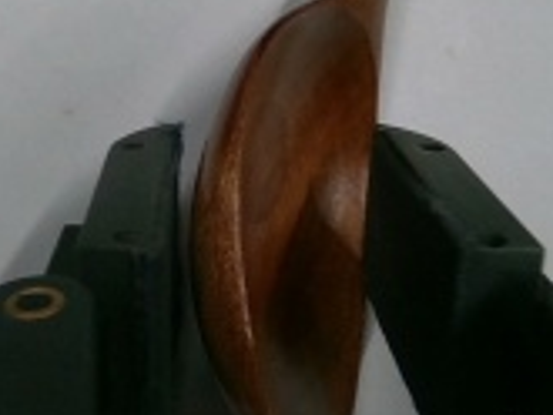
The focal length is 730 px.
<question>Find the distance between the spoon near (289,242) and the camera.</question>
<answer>The depth is 8.4 centimetres.</answer>
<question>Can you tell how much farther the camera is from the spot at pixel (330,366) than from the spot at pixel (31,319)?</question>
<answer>The spot at pixel (330,366) is 2.6 centimetres farther back.</answer>
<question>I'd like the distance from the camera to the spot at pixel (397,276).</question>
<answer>I'd say 8.6 centimetres.</answer>
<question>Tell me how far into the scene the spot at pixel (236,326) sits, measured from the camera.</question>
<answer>Depth: 7.5 centimetres.</answer>
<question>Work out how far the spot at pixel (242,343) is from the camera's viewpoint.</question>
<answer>Looks like 7.5 centimetres.</answer>
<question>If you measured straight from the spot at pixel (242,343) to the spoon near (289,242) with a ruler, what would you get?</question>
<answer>Just about 1.4 centimetres.</answer>
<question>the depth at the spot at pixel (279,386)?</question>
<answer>Looks like 8.0 centimetres.</answer>
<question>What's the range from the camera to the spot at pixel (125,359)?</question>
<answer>The depth is 7.1 centimetres.</answer>
